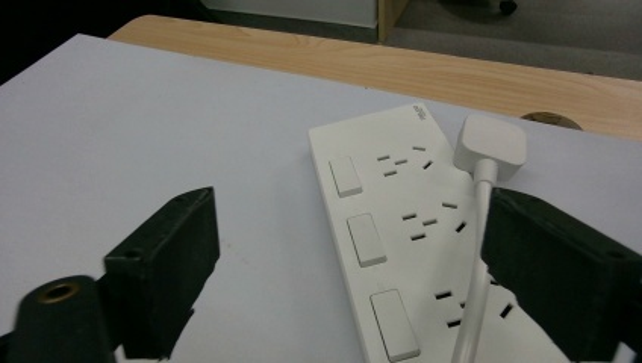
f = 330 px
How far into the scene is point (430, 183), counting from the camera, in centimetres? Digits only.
18.9
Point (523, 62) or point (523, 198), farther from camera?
point (523, 62)
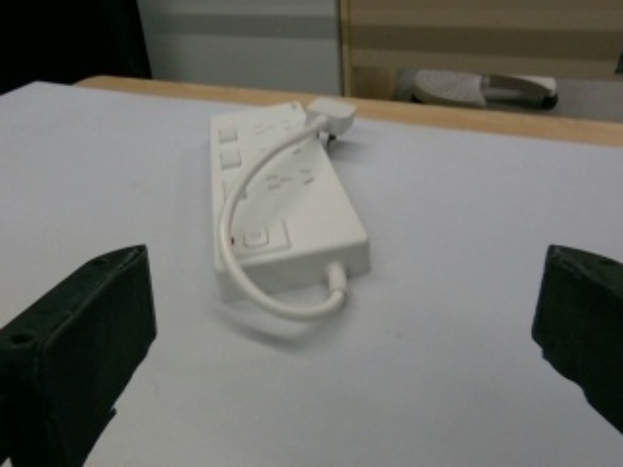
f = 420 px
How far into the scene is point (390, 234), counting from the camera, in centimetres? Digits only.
27.3
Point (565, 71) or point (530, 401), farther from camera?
point (565, 71)
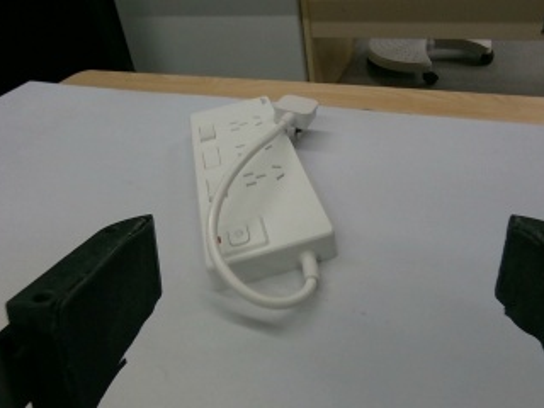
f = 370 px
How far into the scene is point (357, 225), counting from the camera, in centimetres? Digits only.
27.1
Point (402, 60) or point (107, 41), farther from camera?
point (402, 60)
